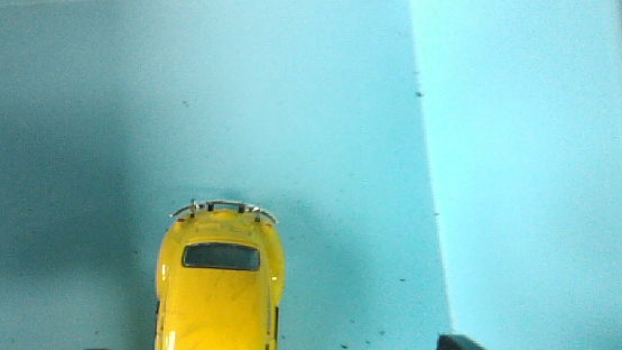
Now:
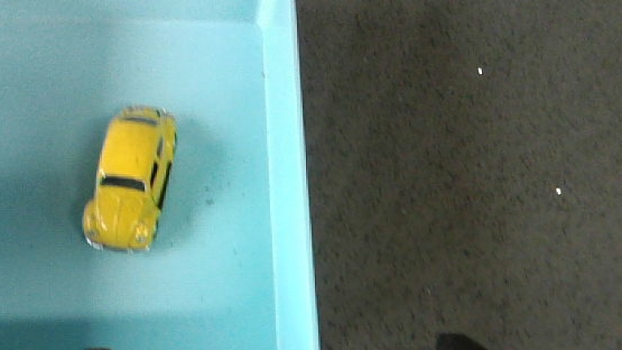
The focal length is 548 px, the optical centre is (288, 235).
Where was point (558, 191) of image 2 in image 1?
out of view
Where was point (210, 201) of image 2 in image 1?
out of view
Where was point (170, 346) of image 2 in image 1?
out of view
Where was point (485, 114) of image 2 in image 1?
out of view
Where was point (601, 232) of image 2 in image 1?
out of view
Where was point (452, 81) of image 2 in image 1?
out of view
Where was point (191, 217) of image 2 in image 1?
out of view
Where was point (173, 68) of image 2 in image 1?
[251, 101]
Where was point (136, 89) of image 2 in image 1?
[189, 150]
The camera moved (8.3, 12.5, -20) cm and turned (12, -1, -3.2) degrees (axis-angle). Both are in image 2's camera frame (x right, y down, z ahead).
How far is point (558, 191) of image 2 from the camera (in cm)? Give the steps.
Same point in image 1: out of view, so can't triangulate
Estimated depth ≈ 43.8 cm
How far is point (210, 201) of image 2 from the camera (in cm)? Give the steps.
Same point in image 1: out of view, so can't triangulate
Estimated depth ≈ 40.7 cm
